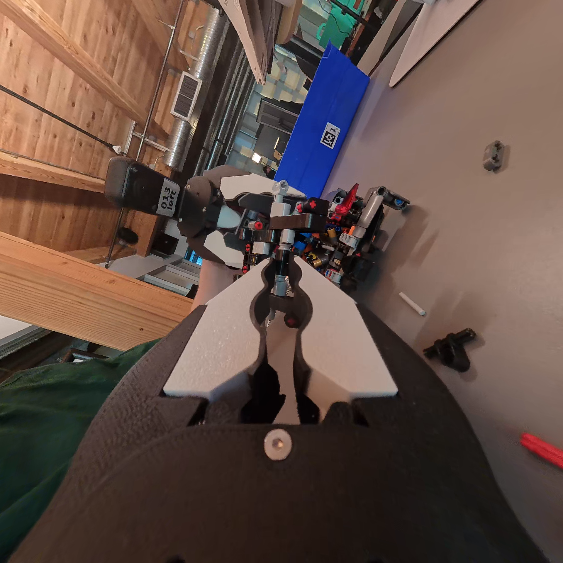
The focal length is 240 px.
**Question:** How far off is the car near (350, 237) from whoever took this picture, in cm?
**Answer:** 17.1 cm

**Question:** distance camera the black connector near (449, 350)
Use cm.
**Answer:** 10.4 cm

**Question:** what depth is the blue bin near (326, 127) at
Use cm.
**Answer:** 46.6 cm

